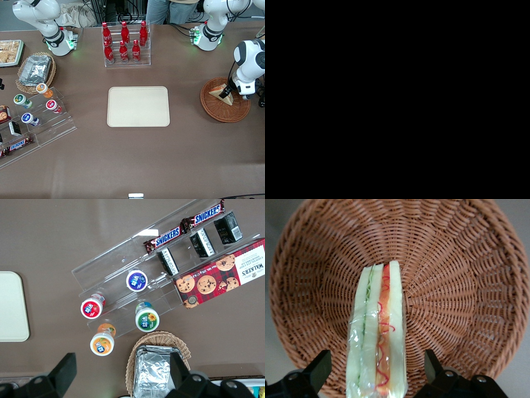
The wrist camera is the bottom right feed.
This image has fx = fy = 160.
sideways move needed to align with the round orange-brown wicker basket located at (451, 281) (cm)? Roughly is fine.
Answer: right: 8
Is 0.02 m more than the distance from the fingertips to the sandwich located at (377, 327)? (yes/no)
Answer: No
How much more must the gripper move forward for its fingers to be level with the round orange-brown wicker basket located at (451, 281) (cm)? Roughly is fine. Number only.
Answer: 6
